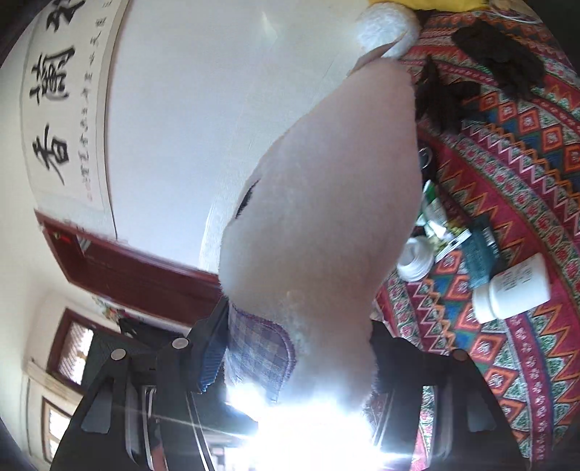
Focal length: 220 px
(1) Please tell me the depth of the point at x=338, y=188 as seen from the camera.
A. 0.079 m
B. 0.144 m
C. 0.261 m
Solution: A.
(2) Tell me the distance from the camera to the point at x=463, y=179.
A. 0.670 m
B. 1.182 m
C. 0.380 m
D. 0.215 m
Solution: D.
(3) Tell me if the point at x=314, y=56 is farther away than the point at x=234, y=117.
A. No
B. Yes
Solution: A.
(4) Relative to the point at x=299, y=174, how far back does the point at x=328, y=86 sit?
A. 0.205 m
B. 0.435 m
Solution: B.
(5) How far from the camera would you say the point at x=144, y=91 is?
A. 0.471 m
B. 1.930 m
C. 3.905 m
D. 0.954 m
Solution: A.
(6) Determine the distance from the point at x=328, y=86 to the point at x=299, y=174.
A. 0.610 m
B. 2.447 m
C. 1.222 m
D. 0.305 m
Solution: A.
